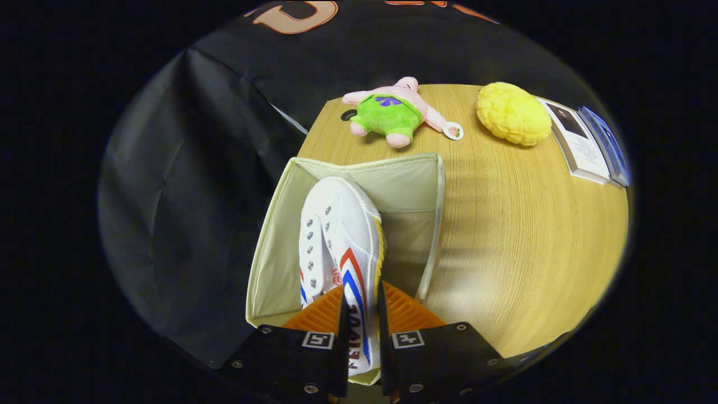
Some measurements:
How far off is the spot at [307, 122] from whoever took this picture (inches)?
about 36.0 in
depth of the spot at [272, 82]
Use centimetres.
about 59.7 cm
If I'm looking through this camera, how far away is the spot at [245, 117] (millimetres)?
about 632 mm
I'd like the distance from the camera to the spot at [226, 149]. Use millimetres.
about 606 mm
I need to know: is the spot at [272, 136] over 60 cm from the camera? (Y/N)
Y
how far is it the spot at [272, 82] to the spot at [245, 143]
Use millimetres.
about 382 mm
